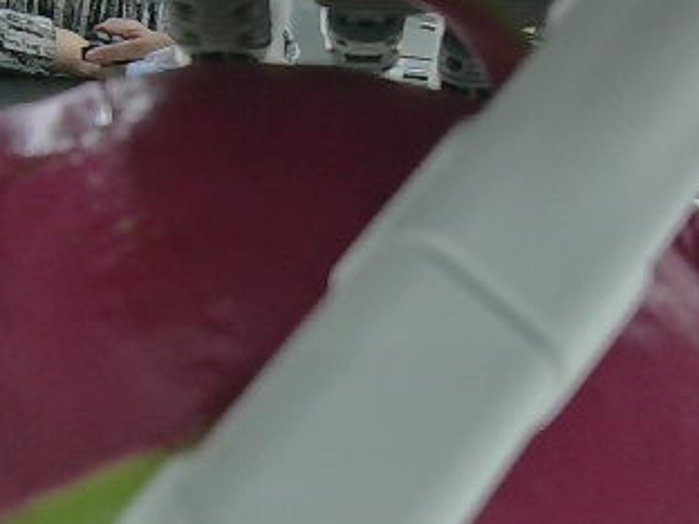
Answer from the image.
Are the camera and the spot at (92,151) separated by more than 0.17 meters?
[A] Yes [B] No
-> [B]
What distance separates the spot at (538,325) from the spot at (5,502)?
[A] 0.029 meters [B] 0.049 meters [C] 0.018 meters [D] 0.082 meters
-> [B]
does the spot at (5,502) sit further than 0.06 meters away from the lens
[A] Yes [B] No
-> [A]
Depth to the spot at (281,314), please.
[A] 0.088 meters [B] 0.165 meters [C] 0.309 meters
-> [A]
Identify the one closer to the camera: the spot at (115,173) or the spot at (632,50).
[A] the spot at (632,50) [B] the spot at (115,173)
-> [A]
I'd like the distance from the camera to the spot at (538,325).
[A] 0.116 meters [B] 0.037 meters [C] 0.066 meters
-> [C]
Where along the depth axis is the spot at (570,106), counting from the camera?
[A] 0.069 meters [B] 0.128 meters [C] 0.037 meters [D] 0.020 meters
-> [A]
